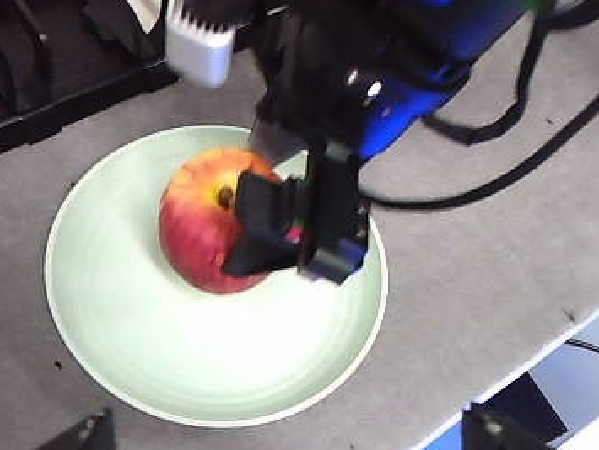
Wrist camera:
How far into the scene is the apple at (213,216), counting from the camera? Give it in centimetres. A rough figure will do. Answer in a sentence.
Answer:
I'd say 41 cm.
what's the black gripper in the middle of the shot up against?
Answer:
an apple
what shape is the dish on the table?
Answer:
It's round with a slightly raised rim.
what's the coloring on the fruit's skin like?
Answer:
red blending into yellow-orange
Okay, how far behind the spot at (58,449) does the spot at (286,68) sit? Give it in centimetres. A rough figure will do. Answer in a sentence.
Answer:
That's about 22 cm.
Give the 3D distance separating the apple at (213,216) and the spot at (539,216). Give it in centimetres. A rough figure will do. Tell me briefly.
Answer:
25 cm or so.
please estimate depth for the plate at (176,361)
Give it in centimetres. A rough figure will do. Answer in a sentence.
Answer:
I'd estimate 43 cm.
